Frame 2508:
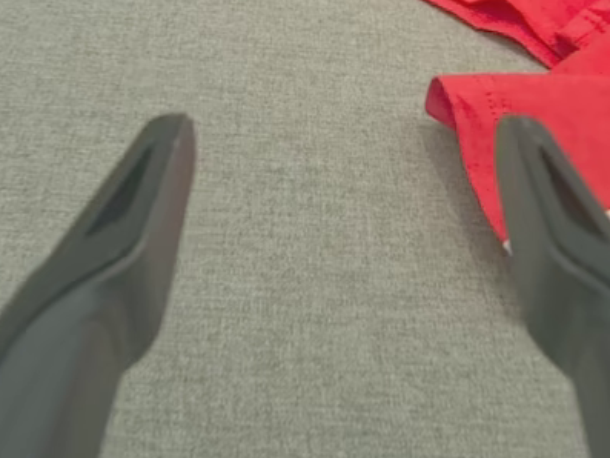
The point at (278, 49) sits 27.5cm from the camera.
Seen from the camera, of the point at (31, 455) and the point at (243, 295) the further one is the point at (243, 295).
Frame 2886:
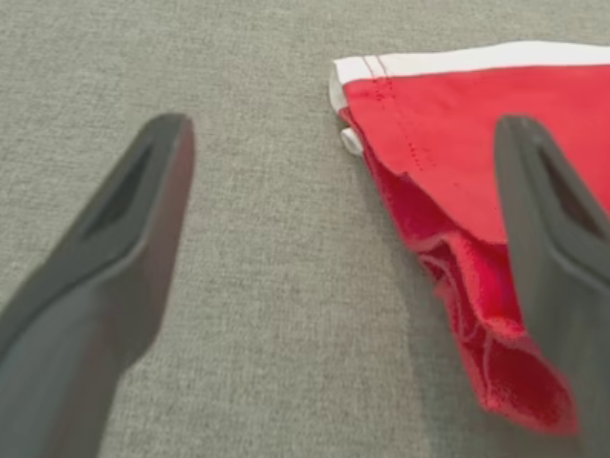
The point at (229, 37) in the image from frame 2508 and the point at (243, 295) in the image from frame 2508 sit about 11.4cm from each other.
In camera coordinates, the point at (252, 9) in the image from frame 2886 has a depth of 31.8cm.
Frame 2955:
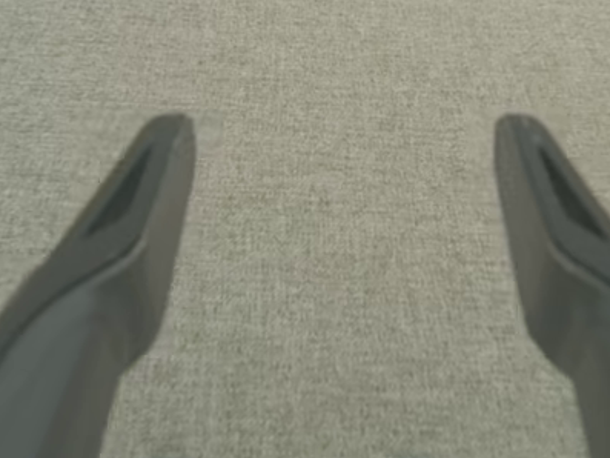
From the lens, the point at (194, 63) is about 22.2cm away.
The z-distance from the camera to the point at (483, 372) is 16.9cm.
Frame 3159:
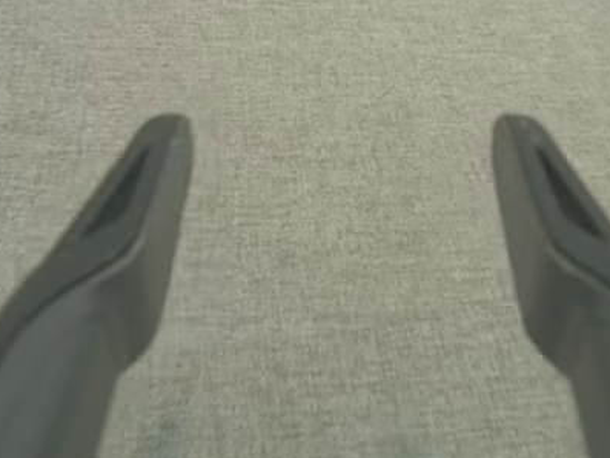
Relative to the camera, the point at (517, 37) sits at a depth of 24.6cm.
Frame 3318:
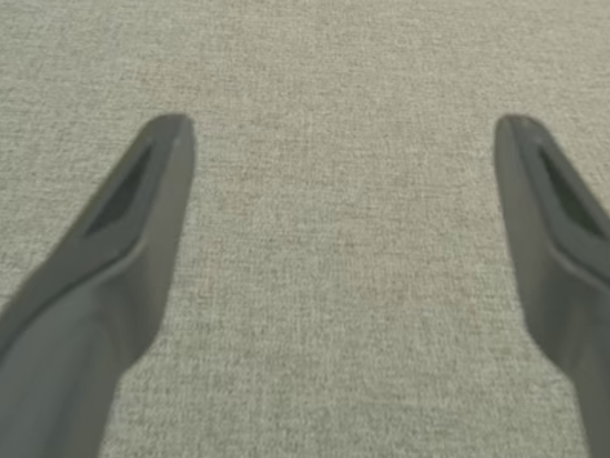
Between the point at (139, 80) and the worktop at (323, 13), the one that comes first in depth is the point at (139, 80).
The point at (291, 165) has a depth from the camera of 25.2cm.
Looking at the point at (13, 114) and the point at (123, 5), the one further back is the point at (123, 5).
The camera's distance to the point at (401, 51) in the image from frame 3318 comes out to 30.7cm.
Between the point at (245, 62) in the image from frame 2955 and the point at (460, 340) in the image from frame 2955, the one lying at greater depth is the point at (245, 62) in the image from frame 2955.
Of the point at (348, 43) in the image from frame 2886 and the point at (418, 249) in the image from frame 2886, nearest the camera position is the point at (418, 249) in the image from frame 2886.
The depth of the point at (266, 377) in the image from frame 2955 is 16.5cm.
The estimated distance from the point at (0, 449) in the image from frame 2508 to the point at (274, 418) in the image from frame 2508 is 12.8cm.
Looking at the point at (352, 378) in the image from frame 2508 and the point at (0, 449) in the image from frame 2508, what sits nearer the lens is the point at (0, 449) in the image from frame 2508.
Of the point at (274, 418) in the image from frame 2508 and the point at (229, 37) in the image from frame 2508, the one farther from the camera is the point at (229, 37) in the image from frame 2508.
